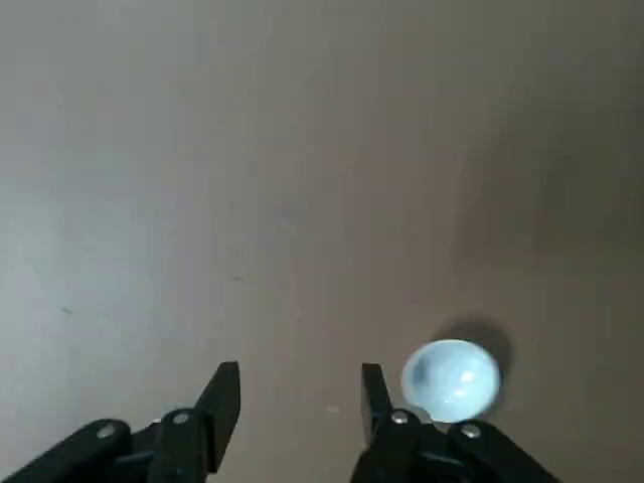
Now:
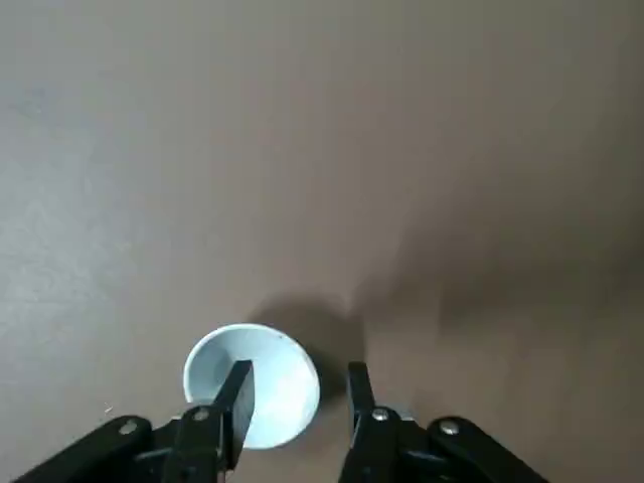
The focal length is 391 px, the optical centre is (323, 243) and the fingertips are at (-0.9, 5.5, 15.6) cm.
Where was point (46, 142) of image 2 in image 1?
[293, 236]
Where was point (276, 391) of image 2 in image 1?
[465, 383]
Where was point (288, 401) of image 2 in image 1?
[478, 387]
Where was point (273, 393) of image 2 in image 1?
[466, 383]
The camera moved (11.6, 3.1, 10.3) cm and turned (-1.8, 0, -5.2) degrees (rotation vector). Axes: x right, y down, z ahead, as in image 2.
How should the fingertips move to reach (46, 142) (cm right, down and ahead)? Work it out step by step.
Match in image 1: (293, 236)
Lens distortion: small
Without the rotation = (293, 236) rotated by (1.8, 0, 5.2) degrees = (294, 221)
Disparity in x = 294 - 46 = 248 px
Pixels from centre = 294 - 323 = -29 px
Depth = (focal length * move right - pixels from centre * move ahead) / disparity = (391 * 11.6 - (-29) * 10.3) / 248 = (4535.6 - (-298.7)) / 248 = 4834.3 / 248 = 19.5 cm
Right of the camera ≈ -14.0 cm
Down from the camera ≈ -5.1 cm
Offset = (right, down, depth) - fingertips = (-14.0, -5.1, 19.5) - (-0.9, 5.5, 15.6) = (-13.1, -10.6, 3.9) cm
Is that point where the fingertips would close? no
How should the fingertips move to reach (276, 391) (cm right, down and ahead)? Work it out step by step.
Match in image 1: (465, 383)
Lens distortion: small
Without the rotation = (465, 383) rotated by (1.8, 0, 5.2) degrees = (451, 381)
Disparity in x = 451 - 276 = 175 px
Pixels from centre = 451 - 323 = 128 px
Depth = (focal length * move right - pixels from centre * move ahead) / disparity = (391 * 11.6 - 128 * 10.3) / 175 = (4535.6 - 1318.4) / 175 = 3217.2 / 175 = 18.4 cm
Right of the camera = (x - centre x) * depth / focal length = (276 - 323) * 18.4 / 391 = -2.2 cm
Down from the camera = (y - centre y) * depth / focal length = (391 - 243) * 18.4 / 391 = 7.0 cm
Offset = (right, down, depth) - fingertips = (-2.2, 7.0, 18.4) - (-0.9, 5.5, 15.6) = (-1.3, 1.5, 2.8) cm
Is that point where the fingertips would close? no
